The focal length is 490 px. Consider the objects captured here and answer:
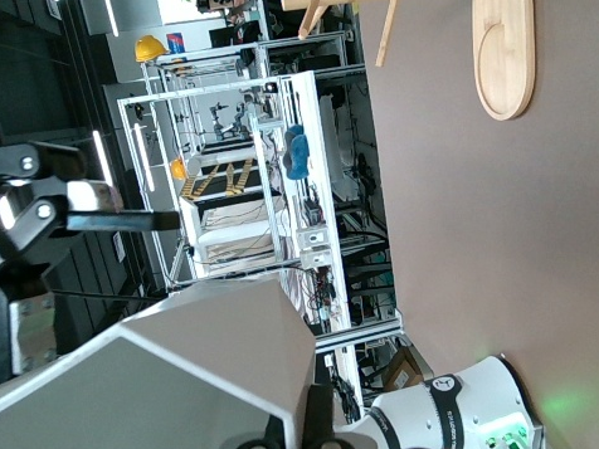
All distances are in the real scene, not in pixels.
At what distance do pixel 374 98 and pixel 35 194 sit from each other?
3.963ft

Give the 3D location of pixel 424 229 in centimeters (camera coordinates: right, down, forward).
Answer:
(30.3, 1.2, 115.7)

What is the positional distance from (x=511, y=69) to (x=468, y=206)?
30.7 cm

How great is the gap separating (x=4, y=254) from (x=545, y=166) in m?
0.603

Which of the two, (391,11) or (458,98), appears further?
(458,98)

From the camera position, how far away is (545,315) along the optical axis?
68.7 cm

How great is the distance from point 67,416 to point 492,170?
73.8cm

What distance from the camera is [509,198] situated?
2.387ft

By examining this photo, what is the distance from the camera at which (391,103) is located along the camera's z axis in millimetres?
1226

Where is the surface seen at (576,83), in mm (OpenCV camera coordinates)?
(314, -160, 529)

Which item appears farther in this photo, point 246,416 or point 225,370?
point 246,416

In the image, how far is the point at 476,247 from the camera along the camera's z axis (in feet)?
2.903

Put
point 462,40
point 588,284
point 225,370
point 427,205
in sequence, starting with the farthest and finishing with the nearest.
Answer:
point 427,205
point 462,40
point 588,284
point 225,370

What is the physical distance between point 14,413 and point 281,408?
79 mm

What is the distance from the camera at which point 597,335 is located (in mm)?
575

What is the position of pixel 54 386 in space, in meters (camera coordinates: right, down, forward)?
(-0.073, 0.049, 0.150)

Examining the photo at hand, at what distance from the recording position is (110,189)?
0.919 ft

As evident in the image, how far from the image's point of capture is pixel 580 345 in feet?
2.009

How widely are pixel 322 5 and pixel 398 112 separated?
24.15 inches

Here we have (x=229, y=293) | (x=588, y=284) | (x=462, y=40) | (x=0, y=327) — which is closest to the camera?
(x=229, y=293)

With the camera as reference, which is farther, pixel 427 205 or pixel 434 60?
pixel 427 205

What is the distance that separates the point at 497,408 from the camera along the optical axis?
2.586 feet

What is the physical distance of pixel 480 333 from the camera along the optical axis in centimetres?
94.3
